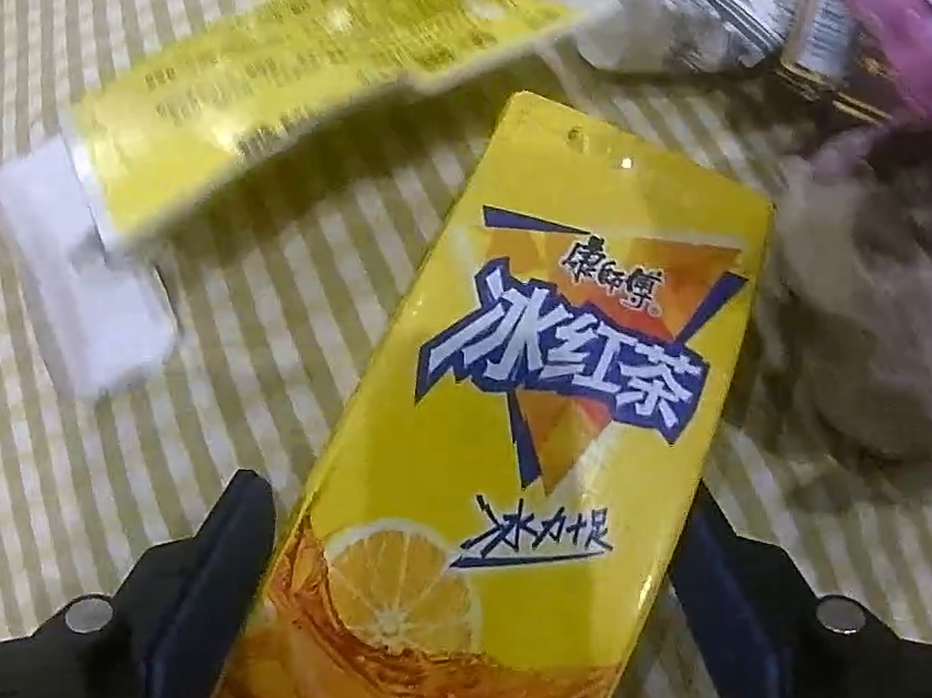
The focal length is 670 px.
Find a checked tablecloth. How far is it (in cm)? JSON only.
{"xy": [8, 453], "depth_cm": 13.1}
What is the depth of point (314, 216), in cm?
15.2
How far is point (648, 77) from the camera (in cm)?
16.8
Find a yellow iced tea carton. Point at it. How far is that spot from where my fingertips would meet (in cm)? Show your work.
Where the fingertips would meet: at (463, 490), depth ~ 13.1 cm
Yellow iced tea carton: at (499, 453), depth ~ 10.0 cm
Ahead = object depth - fingertip depth = 10.0 - 13.1 = -3.1 cm
Right of the fingertips ~ 0.6 cm
Down from the fingertips ~ -1.4 cm
Distance = sqrt(ahead**2 + right**2 + down**2) = sqrt((-3.1)**2 + 0.6**2 + (-1.4)**2) = 3.5 cm
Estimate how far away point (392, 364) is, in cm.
10.6
